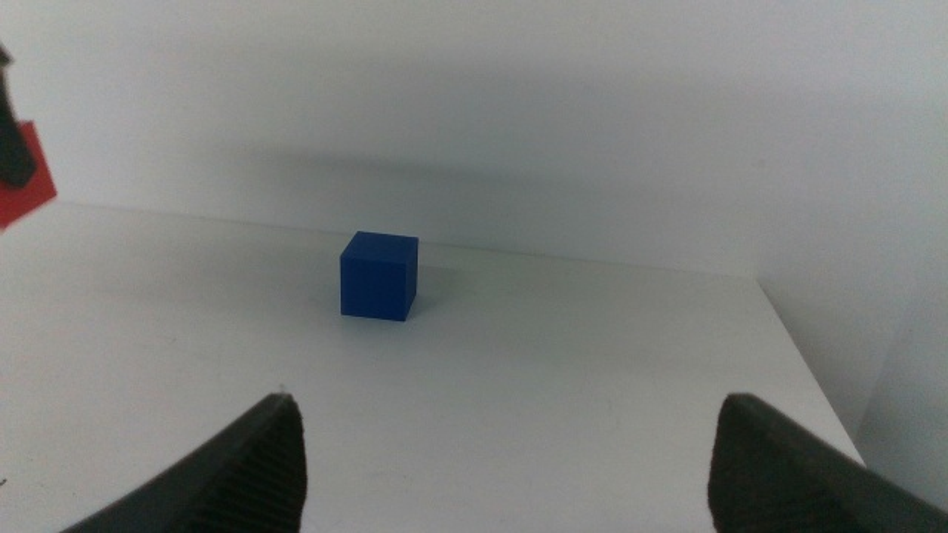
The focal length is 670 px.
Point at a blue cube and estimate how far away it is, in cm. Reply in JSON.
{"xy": [376, 277], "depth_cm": 49.9}
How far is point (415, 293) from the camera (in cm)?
55.6
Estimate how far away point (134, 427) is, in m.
0.39
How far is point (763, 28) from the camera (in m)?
0.56
